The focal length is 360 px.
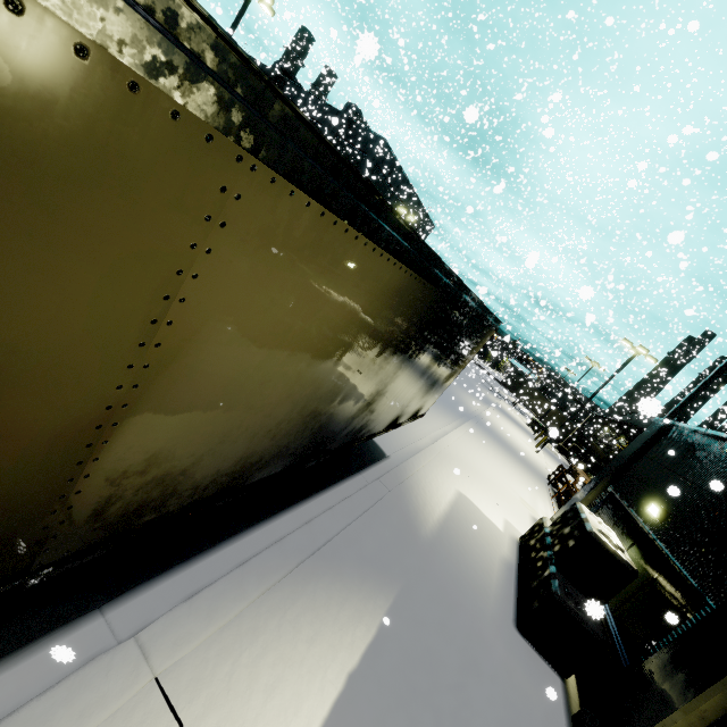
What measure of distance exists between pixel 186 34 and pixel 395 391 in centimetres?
452

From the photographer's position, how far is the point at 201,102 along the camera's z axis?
107 centimetres

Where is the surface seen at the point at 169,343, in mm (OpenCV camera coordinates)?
(-865, -89, 1624)

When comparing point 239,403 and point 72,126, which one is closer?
point 72,126

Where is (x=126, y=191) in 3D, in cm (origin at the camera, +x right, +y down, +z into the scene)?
(-72, -52, 110)

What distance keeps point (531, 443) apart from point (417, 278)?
29929 millimetres

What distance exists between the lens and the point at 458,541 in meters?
7.41

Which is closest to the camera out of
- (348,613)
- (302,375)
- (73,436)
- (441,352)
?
(73,436)

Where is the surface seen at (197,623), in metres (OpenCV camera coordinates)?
(-1.40, 2.18, 3.06)

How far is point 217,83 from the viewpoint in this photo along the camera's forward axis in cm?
107

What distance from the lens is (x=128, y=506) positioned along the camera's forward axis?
227cm

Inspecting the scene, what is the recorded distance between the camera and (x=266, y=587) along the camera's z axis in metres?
3.74

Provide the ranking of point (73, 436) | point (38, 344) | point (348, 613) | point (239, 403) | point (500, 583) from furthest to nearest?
point (500, 583) → point (348, 613) → point (239, 403) → point (73, 436) → point (38, 344)

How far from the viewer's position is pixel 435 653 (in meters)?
4.54

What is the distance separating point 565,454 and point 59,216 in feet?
151

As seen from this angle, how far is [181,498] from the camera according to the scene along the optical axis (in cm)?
270

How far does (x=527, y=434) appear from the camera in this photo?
3306cm

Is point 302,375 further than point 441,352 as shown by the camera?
No

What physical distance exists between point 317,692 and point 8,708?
7.24ft

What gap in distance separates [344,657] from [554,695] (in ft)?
11.0

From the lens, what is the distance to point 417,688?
3957 millimetres

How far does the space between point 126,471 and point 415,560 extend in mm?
5134
